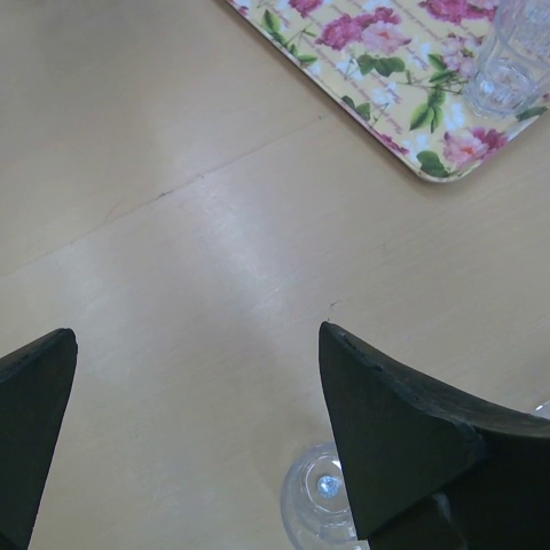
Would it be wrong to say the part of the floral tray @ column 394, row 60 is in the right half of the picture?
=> no
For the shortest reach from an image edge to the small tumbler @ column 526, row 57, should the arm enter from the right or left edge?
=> right
